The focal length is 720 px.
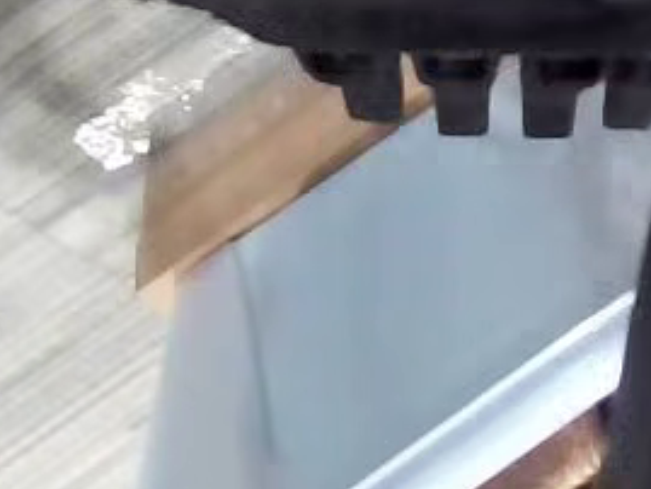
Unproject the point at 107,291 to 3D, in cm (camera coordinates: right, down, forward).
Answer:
(-26.8, 5.6, 104.2)

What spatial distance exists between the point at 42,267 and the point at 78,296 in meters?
0.068

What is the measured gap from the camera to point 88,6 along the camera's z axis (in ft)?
2.467

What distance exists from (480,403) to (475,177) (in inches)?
6.24

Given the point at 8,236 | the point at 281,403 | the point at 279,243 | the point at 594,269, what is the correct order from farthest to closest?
the point at 8,236 → the point at 279,243 → the point at 281,403 → the point at 594,269

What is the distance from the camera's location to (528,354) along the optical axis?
0.355 metres

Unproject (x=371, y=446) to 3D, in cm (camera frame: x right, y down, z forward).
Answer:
(2.6, 10.5, 39.8)

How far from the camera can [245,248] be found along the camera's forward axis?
612 mm

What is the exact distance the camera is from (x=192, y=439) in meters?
0.513

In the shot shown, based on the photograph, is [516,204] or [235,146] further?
[235,146]

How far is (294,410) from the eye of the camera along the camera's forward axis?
45.6cm

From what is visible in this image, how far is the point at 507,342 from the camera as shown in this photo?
0.367 metres

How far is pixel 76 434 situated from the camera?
1.251m

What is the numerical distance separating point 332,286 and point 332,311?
0.021 meters

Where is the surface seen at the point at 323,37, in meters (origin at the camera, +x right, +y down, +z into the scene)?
(0.000, -0.022, 0.076)

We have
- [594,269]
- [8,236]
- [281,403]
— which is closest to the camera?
[594,269]

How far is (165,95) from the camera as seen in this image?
0.827 meters

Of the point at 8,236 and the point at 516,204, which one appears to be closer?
the point at 516,204

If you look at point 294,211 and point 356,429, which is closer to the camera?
point 356,429

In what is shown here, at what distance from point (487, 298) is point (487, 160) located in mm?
110

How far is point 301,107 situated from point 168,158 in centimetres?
17.1

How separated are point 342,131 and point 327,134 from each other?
0.017 meters

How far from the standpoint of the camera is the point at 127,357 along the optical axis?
1.145 m
